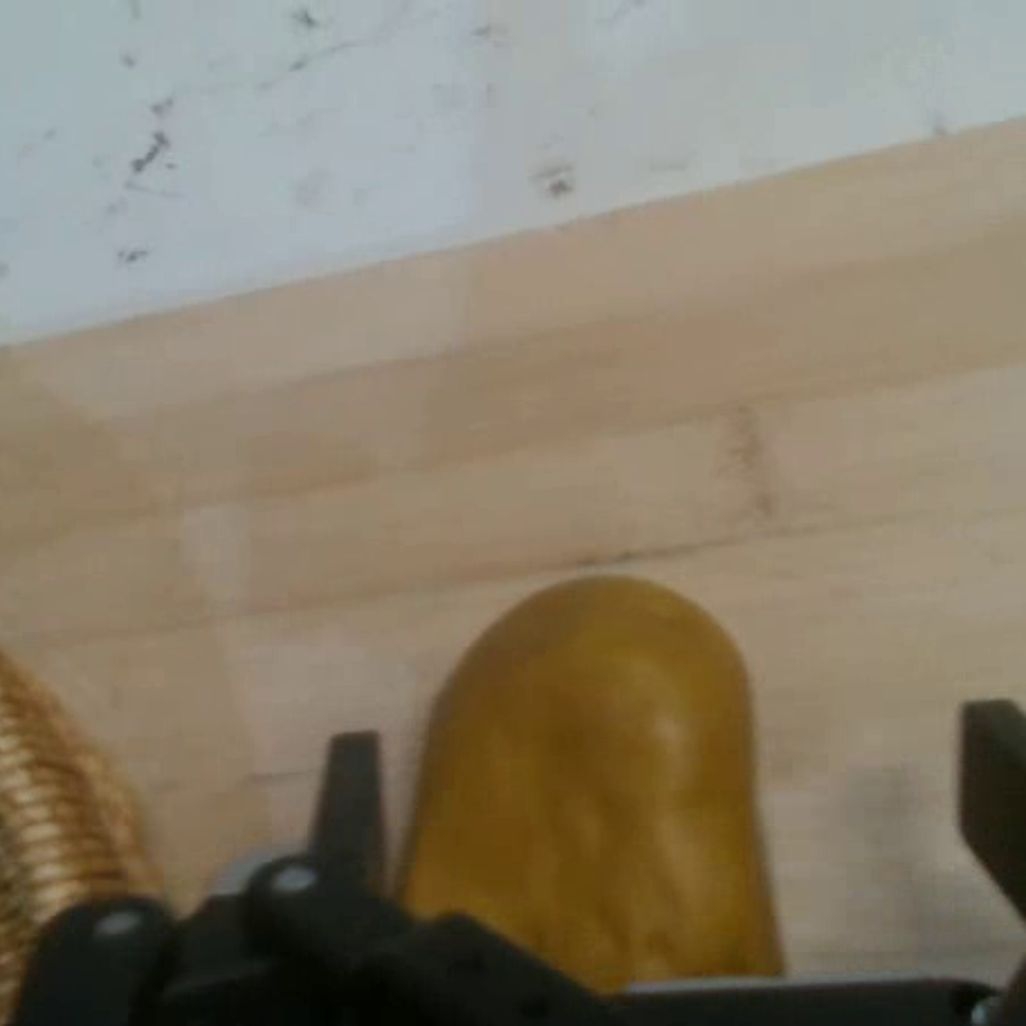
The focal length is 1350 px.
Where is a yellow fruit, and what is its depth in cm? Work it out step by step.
Position in the image: (587, 820)
Edge pixels: (419, 805), (754, 767)
Size in pixels = sqrt((754 - 419)^2 + (805 - 767)^2) = 337 px
Physical size ≈ 5.1 cm
Depth = focal length * physical size / size in pixels = 1350 * 5.1 / 337 = 20.4 cm
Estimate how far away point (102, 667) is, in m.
0.280
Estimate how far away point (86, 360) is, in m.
0.301
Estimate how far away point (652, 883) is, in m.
0.187
